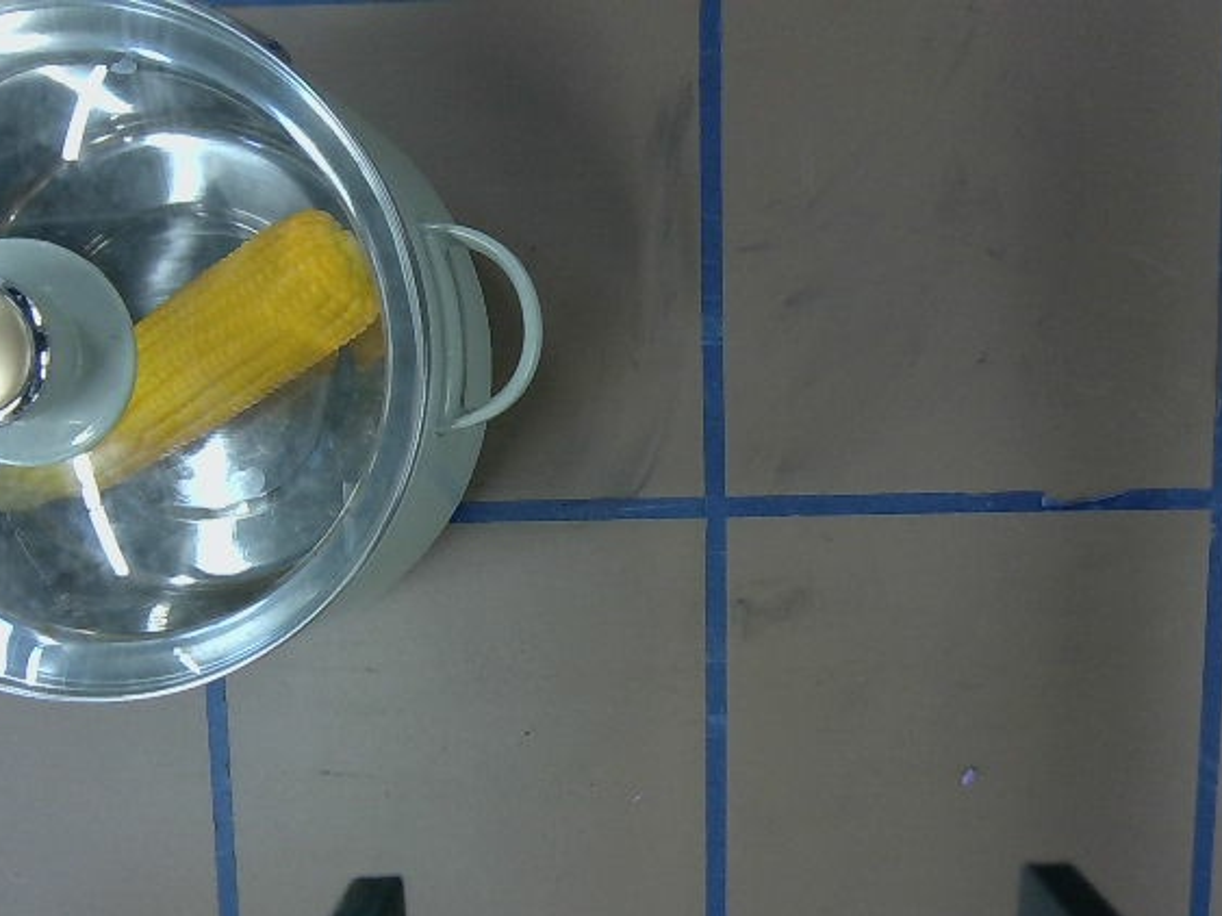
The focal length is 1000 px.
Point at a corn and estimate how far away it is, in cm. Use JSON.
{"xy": [289, 298], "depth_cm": 37.3}
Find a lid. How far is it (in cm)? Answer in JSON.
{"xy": [116, 142], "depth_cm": 39.5}
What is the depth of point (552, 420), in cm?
47.2
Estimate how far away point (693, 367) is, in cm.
46.8
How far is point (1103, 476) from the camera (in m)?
0.47
